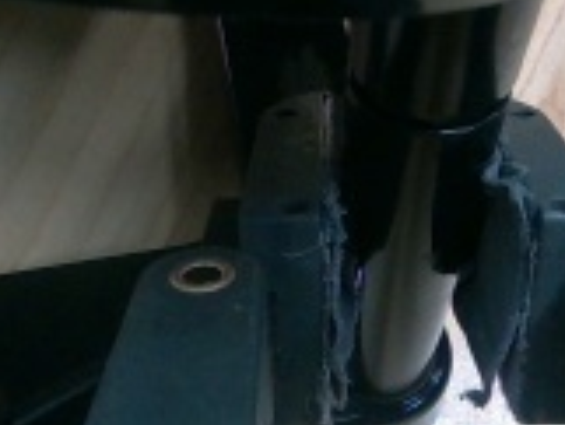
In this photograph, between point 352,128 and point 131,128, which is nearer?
point 352,128

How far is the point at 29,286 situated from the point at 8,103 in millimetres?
55

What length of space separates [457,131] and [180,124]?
0.095 m

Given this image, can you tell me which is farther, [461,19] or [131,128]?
[131,128]

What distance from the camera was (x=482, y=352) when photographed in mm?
95

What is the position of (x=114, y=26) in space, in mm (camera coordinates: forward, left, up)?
(186, 40, 45)

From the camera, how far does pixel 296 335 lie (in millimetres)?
86

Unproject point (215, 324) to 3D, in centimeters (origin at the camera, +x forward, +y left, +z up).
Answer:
(7.0, 0.6, -1.0)

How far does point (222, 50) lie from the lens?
17.9 cm

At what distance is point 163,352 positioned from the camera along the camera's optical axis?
0.067m

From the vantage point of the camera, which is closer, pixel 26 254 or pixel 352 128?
pixel 352 128

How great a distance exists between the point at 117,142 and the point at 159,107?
1.3 centimetres

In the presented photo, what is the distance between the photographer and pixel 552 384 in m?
0.087

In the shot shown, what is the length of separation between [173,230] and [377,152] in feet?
0.242

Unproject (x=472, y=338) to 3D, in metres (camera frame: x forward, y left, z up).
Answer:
(0.099, -0.025, -0.017)

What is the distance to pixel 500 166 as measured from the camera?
0.092m

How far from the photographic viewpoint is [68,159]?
0.536 feet

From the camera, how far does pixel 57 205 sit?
157 mm

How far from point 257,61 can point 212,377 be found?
107 millimetres

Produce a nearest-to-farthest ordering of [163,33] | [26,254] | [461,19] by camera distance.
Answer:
[461,19] → [26,254] → [163,33]

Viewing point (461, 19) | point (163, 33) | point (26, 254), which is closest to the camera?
point (461, 19)

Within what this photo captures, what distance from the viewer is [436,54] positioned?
76 millimetres
